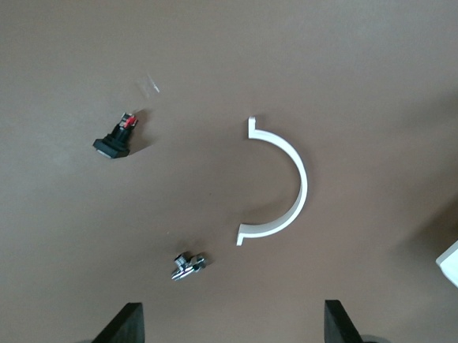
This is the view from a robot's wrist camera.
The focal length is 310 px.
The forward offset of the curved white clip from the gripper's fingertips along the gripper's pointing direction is 0.298 m.
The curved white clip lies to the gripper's right.
